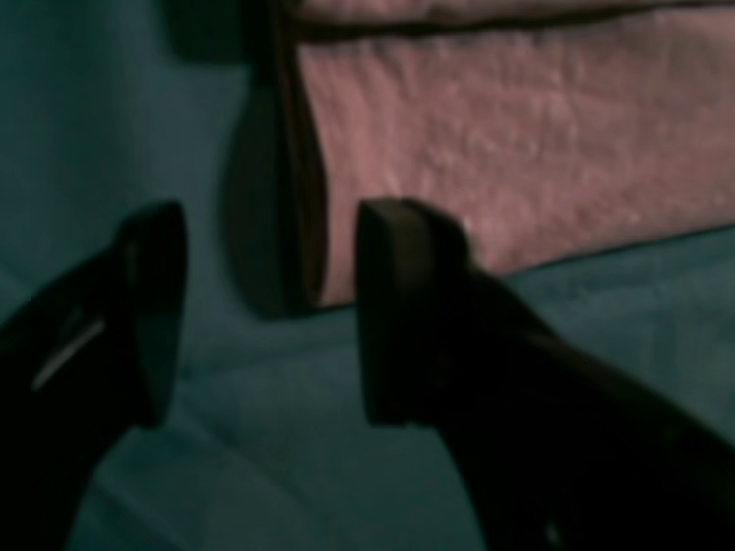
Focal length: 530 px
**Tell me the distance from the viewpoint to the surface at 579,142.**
~21.4 cm

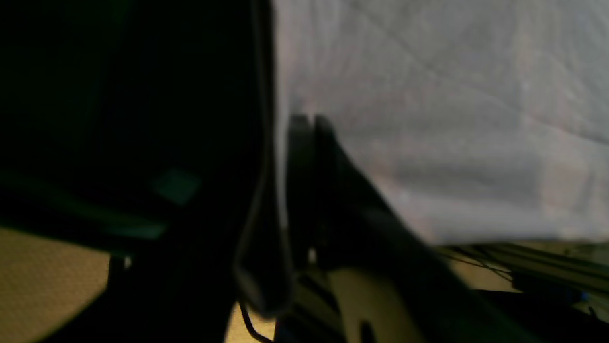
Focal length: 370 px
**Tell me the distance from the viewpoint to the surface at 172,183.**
~11.8 cm

